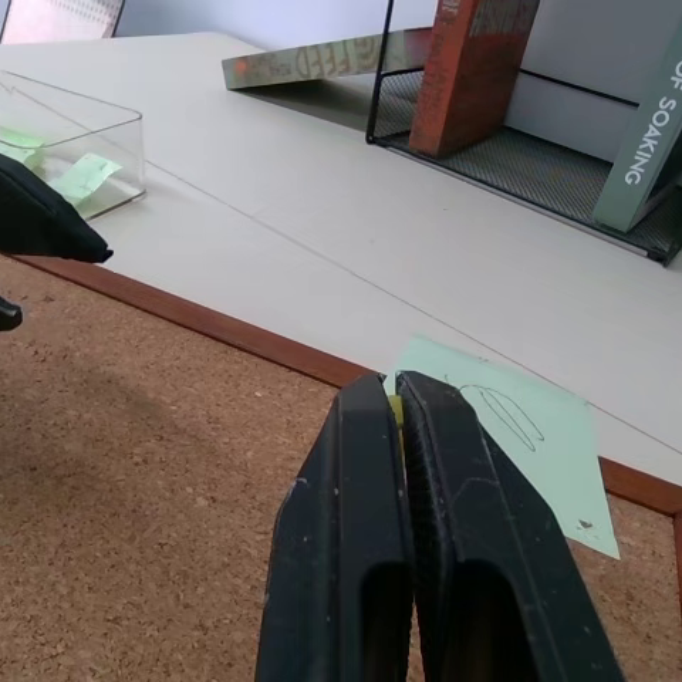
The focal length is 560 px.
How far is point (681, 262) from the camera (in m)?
0.41
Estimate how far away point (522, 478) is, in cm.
6.9
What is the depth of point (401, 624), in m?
0.06
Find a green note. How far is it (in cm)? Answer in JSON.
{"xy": [510, 428], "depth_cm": 23.5}
